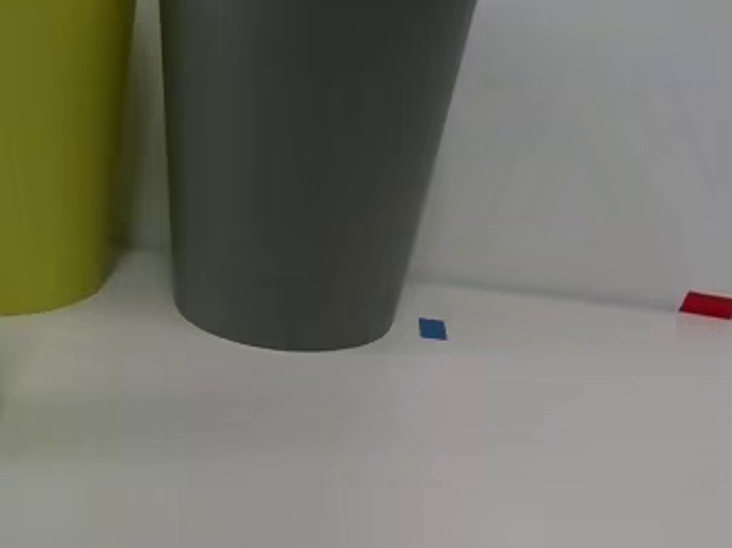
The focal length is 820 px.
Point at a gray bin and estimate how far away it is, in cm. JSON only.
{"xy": [305, 140], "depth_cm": 45.6}
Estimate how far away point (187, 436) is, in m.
0.412
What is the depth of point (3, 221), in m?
0.496
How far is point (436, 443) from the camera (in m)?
0.434
